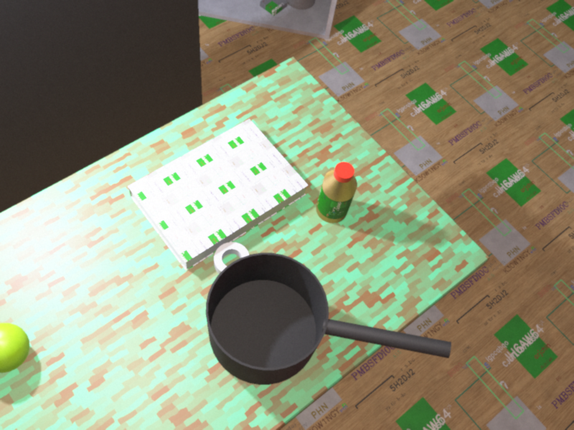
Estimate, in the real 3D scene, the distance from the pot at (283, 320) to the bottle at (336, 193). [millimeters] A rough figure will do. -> Around 211 mm.
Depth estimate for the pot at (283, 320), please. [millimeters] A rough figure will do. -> Around 929 mm.
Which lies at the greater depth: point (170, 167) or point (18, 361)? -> Point (170, 167).
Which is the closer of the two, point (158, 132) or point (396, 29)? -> Point (158, 132).
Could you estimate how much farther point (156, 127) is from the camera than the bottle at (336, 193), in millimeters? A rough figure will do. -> Around 754 mm.
